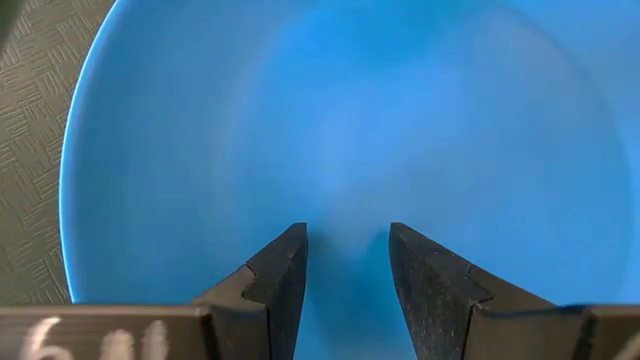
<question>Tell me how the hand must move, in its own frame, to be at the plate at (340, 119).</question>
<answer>Left 0.4 cm, then up 3.6 cm, then forward 2.5 cm</answer>
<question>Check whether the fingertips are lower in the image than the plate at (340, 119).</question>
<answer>Yep</answer>
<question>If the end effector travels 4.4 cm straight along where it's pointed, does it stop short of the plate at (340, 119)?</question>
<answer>Nope</answer>
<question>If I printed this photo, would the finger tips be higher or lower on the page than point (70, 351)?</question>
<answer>Higher</answer>
